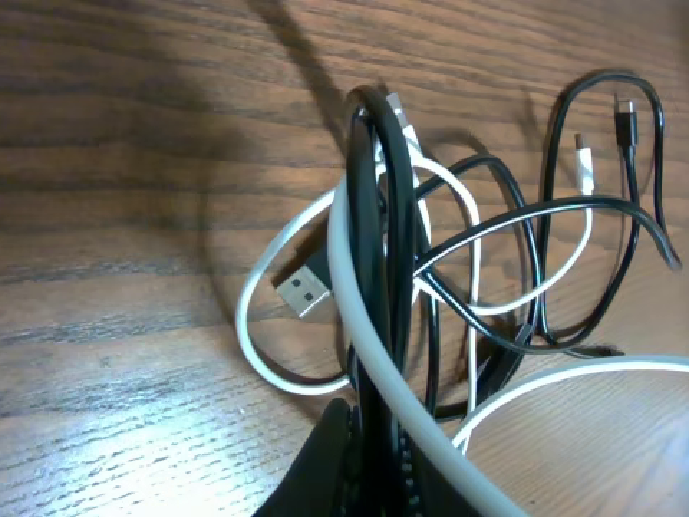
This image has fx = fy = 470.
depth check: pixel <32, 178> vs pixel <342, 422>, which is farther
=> Pixel <32, 178>
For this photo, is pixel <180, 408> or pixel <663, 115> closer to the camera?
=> Pixel <180, 408>
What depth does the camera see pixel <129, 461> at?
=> ~13 centimeters
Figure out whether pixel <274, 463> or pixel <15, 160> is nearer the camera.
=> Pixel <15, 160>
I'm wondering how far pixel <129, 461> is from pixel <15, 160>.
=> ~8 centimeters
